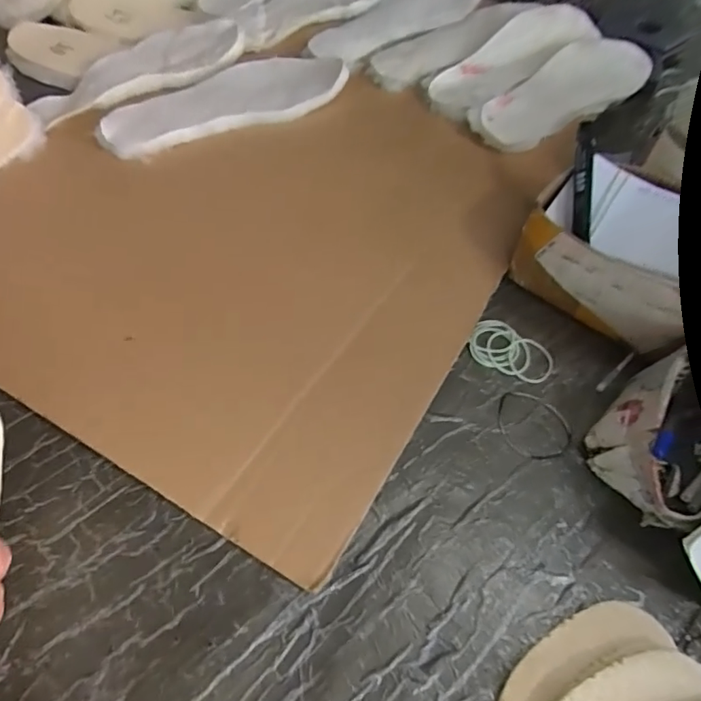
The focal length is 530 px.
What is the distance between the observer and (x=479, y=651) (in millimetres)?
341

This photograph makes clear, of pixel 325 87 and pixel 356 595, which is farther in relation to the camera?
pixel 325 87

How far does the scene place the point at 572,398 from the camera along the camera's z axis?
0.45m

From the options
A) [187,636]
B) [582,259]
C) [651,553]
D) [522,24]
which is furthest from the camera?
[522,24]

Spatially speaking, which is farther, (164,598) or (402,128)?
(402,128)

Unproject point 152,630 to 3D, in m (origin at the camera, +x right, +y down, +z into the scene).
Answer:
(-0.126, 0.178, 0.338)

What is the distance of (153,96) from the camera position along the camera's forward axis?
1.986 ft

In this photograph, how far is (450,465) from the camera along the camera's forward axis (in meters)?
0.41

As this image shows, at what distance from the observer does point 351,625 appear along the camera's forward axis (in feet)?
1.14

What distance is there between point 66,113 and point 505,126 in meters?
0.49

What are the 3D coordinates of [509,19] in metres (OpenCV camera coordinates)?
(0.203, -0.425, 0.681)

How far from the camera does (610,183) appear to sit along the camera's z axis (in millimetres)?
480

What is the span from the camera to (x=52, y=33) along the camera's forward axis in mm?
683

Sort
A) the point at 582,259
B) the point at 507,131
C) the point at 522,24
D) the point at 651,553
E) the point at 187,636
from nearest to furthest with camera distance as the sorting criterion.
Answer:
the point at 187,636 → the point at 651,553 → the point at 582,259 → the point at 507,131 → the point at 522,24

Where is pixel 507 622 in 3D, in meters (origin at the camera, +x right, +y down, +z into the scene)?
(0.104, 0.180, 0.351)

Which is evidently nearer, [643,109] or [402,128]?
[402,128]

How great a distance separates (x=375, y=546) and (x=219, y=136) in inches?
18.12

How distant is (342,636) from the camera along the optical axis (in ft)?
1.13

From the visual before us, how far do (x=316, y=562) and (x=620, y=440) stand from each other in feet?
0.78

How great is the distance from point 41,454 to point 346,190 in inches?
16.29

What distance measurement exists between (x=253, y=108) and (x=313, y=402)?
0.36 m

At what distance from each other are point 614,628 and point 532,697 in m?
0.07

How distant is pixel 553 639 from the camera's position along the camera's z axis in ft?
1.12
